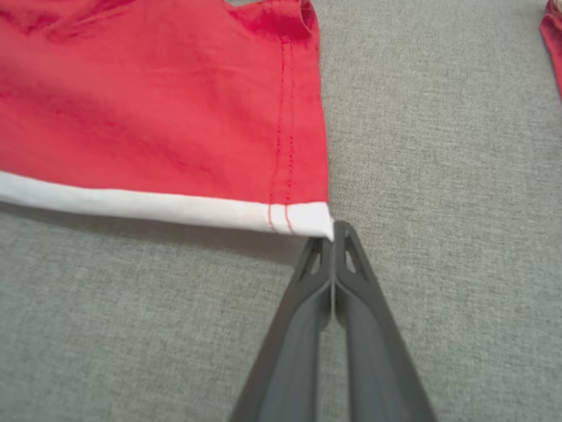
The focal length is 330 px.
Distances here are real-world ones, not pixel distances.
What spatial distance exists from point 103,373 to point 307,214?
0.082 m

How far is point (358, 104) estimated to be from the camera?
14.8cm

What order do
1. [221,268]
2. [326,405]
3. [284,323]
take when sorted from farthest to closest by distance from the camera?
[221,268] → [326,405] → [284,323]

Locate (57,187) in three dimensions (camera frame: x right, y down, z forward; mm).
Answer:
(-85, -9, 133)

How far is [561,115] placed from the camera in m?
0.135

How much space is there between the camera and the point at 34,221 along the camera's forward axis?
0.135 metres

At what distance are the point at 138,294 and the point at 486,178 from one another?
0.138 m

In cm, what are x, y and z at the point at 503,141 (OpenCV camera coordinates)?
(9.7, -3.0, 13.0)

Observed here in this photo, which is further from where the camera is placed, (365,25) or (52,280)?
(365,25)

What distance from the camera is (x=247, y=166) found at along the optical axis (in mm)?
127

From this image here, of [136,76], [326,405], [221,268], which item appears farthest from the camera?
[136,76]

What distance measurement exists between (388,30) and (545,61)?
8.7 centimetres

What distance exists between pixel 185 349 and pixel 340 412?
52 mm

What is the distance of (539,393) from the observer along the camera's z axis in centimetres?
9.0

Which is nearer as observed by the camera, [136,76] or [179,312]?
[179,312]

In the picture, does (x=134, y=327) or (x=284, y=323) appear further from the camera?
(x=134, y=327)

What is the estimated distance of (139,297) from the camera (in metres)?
0.117

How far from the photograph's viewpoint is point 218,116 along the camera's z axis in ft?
0.458

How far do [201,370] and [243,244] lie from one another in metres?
0.042

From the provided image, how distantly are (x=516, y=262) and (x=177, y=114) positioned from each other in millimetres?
144

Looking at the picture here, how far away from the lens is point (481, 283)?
0.105 metres

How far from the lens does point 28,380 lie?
111mm

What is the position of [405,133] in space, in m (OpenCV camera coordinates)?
(0.055, -0.034, 0.137)
